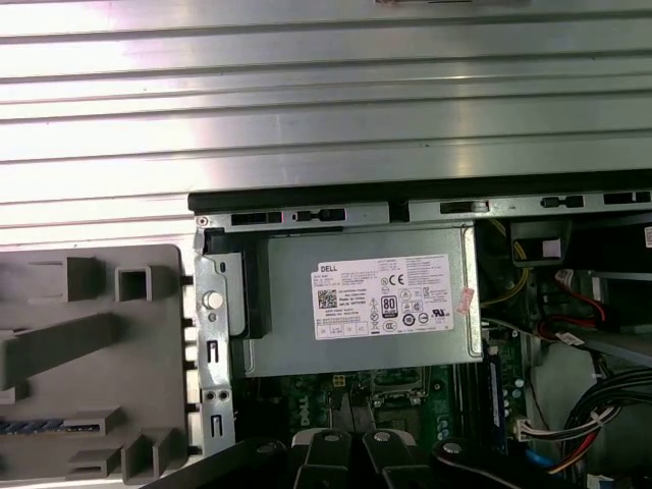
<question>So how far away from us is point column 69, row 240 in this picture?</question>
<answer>37.9 centimetres</answer>
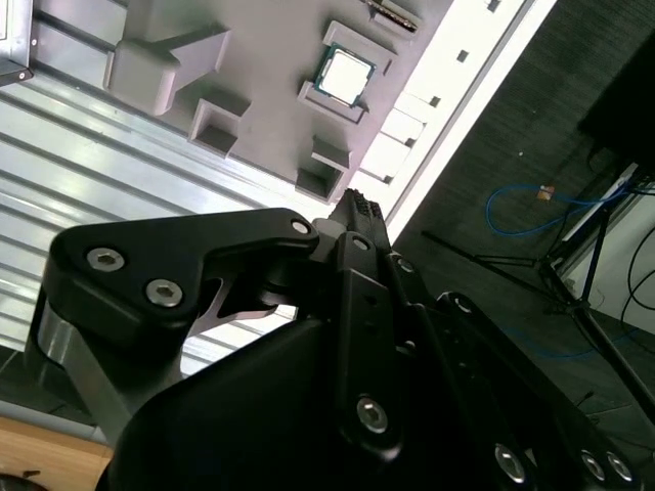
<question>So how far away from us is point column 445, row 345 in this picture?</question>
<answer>8.9 centimetres</answer>
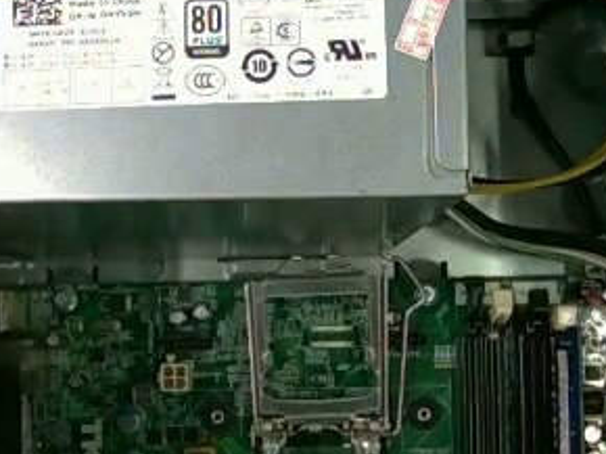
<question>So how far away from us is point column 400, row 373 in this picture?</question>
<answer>29.4 centimetres</answer>
